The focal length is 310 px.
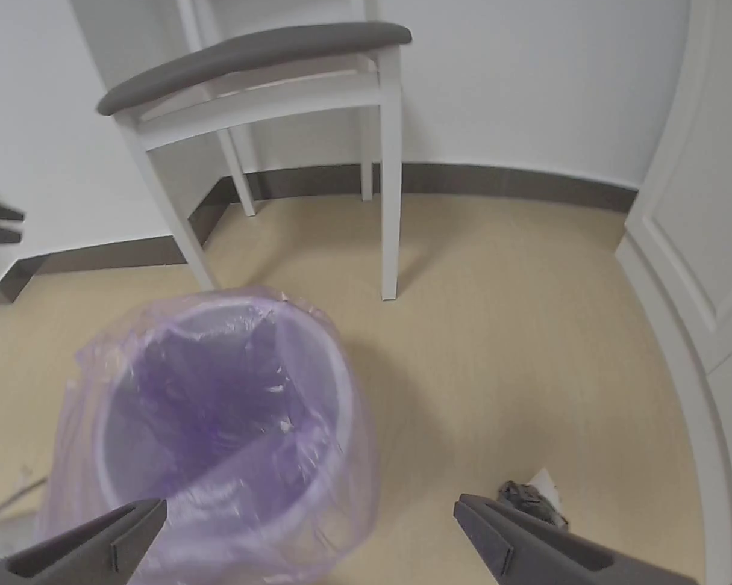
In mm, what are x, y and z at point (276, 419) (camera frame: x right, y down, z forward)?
(-106, 153, 344)

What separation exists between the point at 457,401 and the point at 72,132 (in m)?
0.91

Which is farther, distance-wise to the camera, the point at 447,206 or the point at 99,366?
the point at 447,206

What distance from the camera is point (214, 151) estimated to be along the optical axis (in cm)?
79.3

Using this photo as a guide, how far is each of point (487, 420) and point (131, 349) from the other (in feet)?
1.57

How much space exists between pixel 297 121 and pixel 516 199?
0.63 metres

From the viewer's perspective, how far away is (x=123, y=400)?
216 millimetres

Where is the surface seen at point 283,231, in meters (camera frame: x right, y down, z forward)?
(-0.207, -0.161, 0.787)

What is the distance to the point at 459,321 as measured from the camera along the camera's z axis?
0.57m

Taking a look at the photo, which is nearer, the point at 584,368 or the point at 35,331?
the point at 584,368

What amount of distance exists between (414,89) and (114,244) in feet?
2.78

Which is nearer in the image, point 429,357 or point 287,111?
point 287,111

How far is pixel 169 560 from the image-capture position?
0.13m

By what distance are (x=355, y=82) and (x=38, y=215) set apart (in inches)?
36.89

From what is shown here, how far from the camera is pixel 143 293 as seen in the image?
655 millimetres

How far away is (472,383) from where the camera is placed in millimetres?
483

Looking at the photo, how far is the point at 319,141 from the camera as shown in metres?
0.79

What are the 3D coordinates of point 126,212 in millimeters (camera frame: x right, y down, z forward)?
(-560, -217, 611)

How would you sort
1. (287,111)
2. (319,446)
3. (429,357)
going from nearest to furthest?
(319,446) < (287,111) < (429,357)

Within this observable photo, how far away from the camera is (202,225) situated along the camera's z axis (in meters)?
0.77

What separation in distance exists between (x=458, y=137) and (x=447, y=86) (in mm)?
130

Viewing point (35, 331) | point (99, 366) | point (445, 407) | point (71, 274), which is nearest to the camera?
point (99, 366)

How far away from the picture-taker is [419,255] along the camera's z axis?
701mm
